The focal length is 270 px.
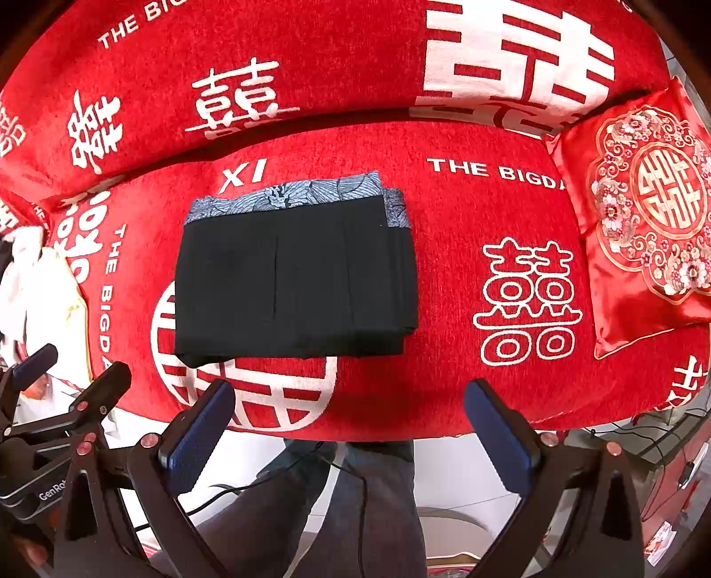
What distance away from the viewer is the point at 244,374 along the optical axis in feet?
1.09

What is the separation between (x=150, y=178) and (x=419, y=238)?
0.53 metres

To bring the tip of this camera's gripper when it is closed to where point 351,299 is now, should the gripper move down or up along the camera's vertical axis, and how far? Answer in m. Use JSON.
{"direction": "up", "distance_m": 0.039}

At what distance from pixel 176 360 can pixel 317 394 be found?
0.23m

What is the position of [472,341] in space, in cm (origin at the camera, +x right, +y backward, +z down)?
(14.9, -30.9, 4.8)

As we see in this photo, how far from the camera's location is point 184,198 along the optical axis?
400mm

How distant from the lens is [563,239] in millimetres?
315

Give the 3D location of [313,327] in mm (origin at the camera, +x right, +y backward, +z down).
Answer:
(-36, -262, 24)

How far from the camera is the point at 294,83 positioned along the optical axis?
293mm

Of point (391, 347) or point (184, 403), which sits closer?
point (391, 347)

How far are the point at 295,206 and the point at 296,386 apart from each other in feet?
0.70

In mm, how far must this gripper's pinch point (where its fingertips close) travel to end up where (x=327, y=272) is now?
154

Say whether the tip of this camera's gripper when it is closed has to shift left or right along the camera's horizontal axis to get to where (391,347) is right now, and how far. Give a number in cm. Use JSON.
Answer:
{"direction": "right", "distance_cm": 3.8}

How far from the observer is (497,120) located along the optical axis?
36.5 cm

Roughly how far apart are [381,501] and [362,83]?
608mm

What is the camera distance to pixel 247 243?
0.923ft

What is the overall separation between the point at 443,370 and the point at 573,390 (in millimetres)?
244

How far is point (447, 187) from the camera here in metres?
0.34

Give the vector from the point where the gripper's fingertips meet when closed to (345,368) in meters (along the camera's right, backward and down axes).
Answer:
(-0.006, -0.193, 0.043)

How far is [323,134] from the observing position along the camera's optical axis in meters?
0.38

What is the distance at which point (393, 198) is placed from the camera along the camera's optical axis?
0.29 meters

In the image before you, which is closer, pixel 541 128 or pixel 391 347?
pixel 391 347

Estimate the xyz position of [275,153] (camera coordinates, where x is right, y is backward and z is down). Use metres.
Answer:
(-0.121, -0.385, -0.242)

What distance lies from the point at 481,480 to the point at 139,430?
1349 mm
